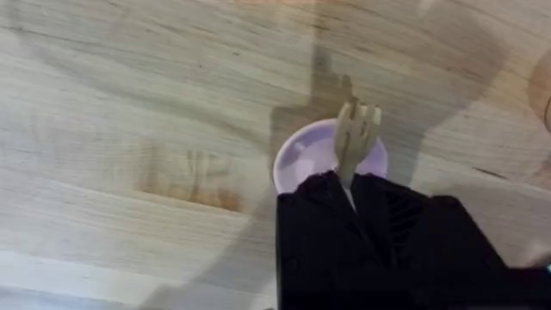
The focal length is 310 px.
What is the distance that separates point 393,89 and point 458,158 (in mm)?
80

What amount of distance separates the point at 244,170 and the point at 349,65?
10.1 centimetres

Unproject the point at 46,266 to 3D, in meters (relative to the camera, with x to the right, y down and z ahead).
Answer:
(-0.194, 0.092, 0.267)

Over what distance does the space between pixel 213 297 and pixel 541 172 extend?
11.71 inches

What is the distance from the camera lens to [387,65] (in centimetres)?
19.5

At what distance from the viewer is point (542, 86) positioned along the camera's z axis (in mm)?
206

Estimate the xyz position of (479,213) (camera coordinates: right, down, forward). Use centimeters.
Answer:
(17.2, 4.6, 26.1)

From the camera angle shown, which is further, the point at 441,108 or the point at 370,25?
the point at 441,108

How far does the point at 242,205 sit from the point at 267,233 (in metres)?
0.04

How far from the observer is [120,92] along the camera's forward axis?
0.20 meters

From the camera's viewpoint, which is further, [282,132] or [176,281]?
[176,281]

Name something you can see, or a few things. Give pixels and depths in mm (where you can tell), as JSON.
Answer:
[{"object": "pink plate", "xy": [300, 155], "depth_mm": 219}, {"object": "fork", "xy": [355, 137]}]

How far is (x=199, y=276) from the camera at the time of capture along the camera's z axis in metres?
0.28

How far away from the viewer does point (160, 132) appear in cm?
21.0

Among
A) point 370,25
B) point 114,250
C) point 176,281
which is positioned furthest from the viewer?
point 176,281

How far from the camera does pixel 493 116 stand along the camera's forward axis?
216 mm

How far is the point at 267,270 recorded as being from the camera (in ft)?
0.93

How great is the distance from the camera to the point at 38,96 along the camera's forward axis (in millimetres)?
193
